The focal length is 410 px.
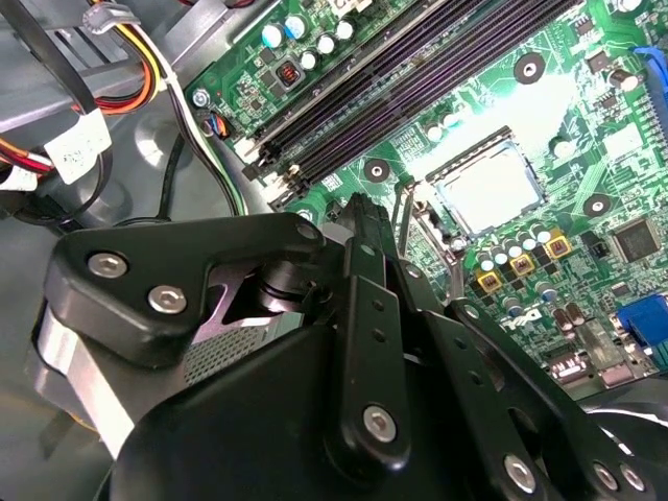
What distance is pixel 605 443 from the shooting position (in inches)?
3.45

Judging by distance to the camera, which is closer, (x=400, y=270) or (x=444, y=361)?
(x=444, y=361)

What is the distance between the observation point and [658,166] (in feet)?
0.603

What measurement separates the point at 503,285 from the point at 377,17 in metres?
0.148

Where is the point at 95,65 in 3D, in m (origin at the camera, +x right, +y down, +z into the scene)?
(-0.106, -0.082, 0.182)

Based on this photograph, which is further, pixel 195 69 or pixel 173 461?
pixel 195 69

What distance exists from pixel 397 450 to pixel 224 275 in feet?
0.175

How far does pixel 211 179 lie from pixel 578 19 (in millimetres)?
176

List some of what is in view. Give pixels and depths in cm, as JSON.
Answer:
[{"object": "cpu", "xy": [488, 190], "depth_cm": 18.9}]

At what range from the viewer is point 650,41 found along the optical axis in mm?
159

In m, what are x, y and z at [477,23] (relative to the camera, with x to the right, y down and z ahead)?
(0.056, -0.087, 0.158)

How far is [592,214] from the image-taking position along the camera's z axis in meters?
0.198

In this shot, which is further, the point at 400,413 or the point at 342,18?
the point at 342,18

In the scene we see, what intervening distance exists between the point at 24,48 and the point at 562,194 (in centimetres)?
21.4

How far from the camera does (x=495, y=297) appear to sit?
0.751ft

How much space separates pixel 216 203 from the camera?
8.76 inches

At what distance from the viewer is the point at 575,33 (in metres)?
0.160

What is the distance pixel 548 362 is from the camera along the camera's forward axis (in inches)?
9.71
